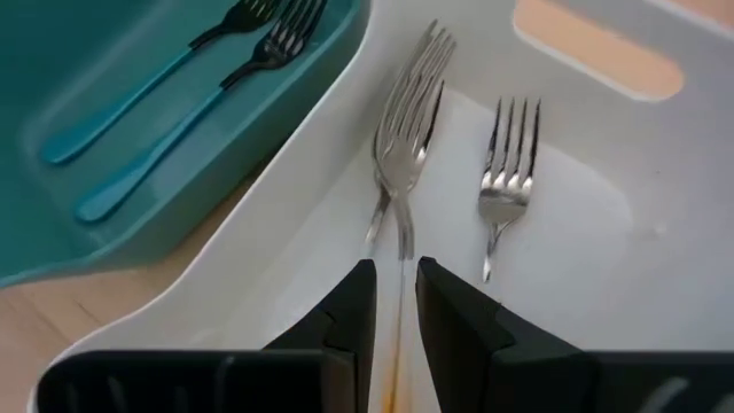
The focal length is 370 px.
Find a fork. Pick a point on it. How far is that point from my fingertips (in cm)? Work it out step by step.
Where the fingertips would meet: at (400, 272), depth: about 10.9 cm
Fork: at (510, 164), depth: about 16.7 cm
Forward = object depth - fingertip depth = 16.7 - 10.9 = 5.8 cm
Right of the fingertips: about 5.5 cm
Down from the fingertips: about -3.8 cm
Distance = sqrt(forward^2 + right^2 + down^2) = sqrt(5.8^2 + 5.5^2 + (-3.8)^2) = 8.9 cm
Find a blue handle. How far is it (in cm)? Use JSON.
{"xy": [67, 143], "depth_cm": 20.2}
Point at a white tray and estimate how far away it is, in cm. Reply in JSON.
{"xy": [615, 264], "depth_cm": 15.7}
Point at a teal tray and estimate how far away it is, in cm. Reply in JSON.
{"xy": [85, 46], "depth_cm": 20.3}
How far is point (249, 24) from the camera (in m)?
0.20
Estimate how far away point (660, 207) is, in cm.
15.5
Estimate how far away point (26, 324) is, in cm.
18.6
